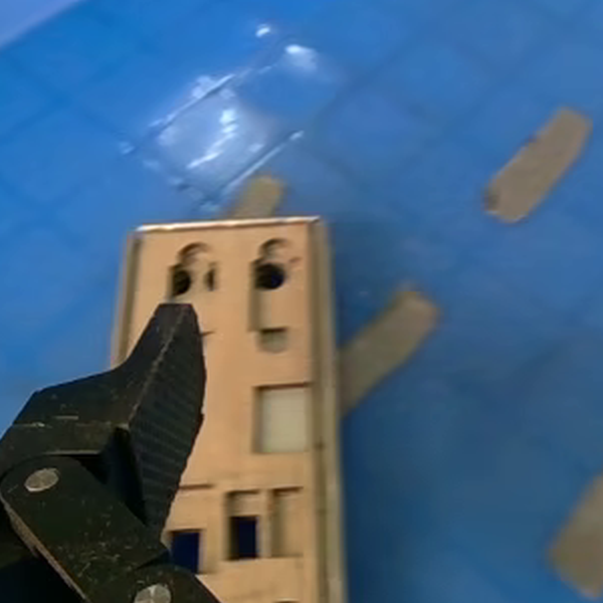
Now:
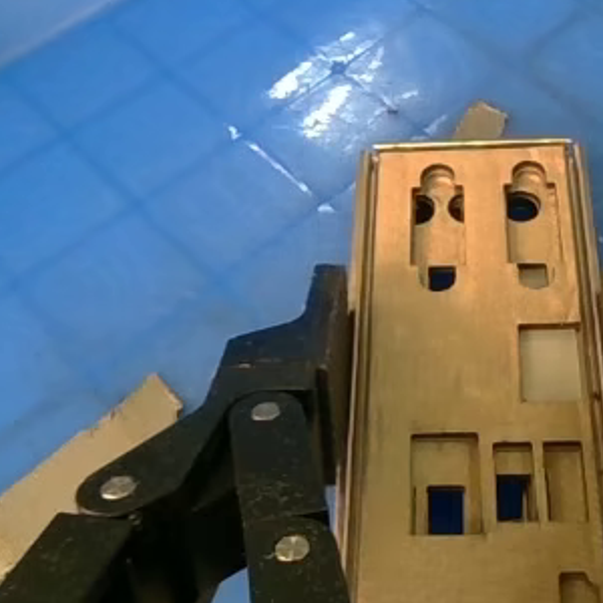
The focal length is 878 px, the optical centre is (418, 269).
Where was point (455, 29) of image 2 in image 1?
[242, 106]
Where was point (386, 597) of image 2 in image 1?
out of view
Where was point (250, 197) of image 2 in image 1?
[46, 275]
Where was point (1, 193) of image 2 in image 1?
out of view
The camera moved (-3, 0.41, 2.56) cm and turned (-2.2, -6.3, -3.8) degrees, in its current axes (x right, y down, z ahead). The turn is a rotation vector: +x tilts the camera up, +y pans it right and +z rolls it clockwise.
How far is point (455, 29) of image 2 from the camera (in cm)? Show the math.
Match in image 1: (242, 106)
Lens distortion: small
With the camera's turn undone = (242, 106) rotated by (2.2, 6.3, 3.8) degrees = (352, 66)
Shift in x = 352 - 455 = -103 px
Pixels from centre = 352 - 418 = -66 px
Depth = (focal length × move right - pixels from centre × move ahead) / shift = (878 × (-3) - (-66) × 2.56) / (-103) = (-2634 - (-168.96)) / (-103) = -2465.04 / (-103) = 23.9 cm
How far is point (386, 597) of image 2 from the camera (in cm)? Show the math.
Match in image 1: out of view, so can't triangulate
Estimated depth ≈ 13.9 cm
